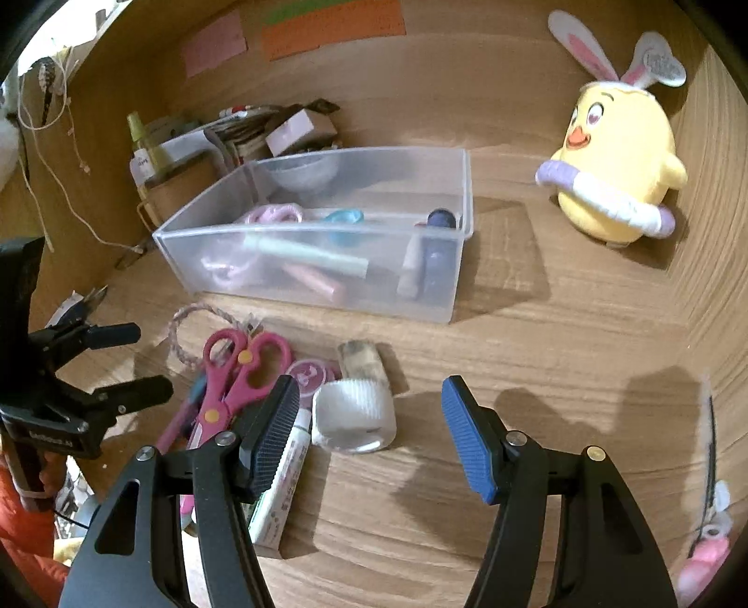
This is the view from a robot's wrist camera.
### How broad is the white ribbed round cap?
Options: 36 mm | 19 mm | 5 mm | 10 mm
36 mm

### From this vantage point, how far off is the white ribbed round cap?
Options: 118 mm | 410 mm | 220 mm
118 mm

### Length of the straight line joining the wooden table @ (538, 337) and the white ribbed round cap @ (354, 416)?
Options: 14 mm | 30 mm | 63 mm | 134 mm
134 mm

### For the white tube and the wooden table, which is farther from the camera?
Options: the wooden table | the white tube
the wooden table

